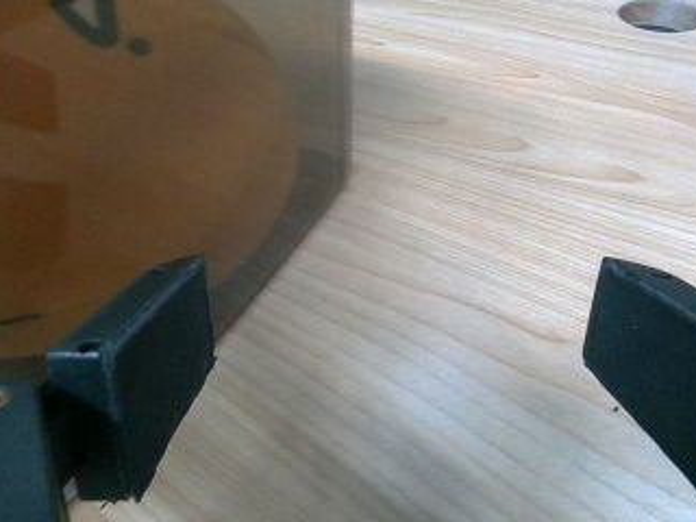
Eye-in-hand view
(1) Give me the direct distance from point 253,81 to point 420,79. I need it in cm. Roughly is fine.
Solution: Around 15 cm.
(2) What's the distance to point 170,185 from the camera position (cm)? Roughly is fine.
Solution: Around 13 cm.
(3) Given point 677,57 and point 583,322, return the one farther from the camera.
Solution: Point 677,57.
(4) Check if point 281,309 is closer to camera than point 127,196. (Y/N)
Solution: N.
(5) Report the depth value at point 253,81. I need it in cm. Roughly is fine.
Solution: Around 14 cm.
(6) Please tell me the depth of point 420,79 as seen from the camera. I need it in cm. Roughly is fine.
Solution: Around 27 cm.
